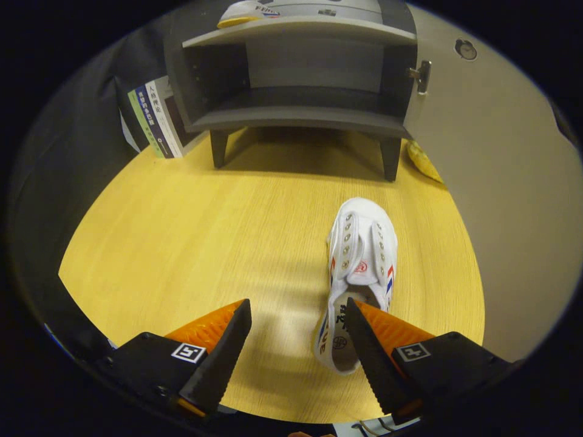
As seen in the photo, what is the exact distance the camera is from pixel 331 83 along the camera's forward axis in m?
0.362

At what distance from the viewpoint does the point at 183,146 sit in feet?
1.338

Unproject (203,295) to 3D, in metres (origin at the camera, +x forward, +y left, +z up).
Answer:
(0.223, 0.115, -0.113)

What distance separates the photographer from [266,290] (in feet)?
0.730

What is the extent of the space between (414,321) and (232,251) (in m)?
0.259

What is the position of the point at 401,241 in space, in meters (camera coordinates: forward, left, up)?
(0.244, -0.151, -0.035)

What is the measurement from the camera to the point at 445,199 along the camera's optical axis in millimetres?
283

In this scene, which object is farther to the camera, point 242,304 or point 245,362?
point 245,362

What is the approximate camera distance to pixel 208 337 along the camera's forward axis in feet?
0.280

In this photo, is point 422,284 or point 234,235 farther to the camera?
point 234,235

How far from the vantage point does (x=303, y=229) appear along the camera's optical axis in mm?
271

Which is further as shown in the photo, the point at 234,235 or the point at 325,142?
the point at 325,142

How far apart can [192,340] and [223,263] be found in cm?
17.5

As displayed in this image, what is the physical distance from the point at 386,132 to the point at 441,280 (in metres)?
0.240

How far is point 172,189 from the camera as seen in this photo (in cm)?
35.5

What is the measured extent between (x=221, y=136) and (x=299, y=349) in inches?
15.42

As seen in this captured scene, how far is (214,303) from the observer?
0.216 meters
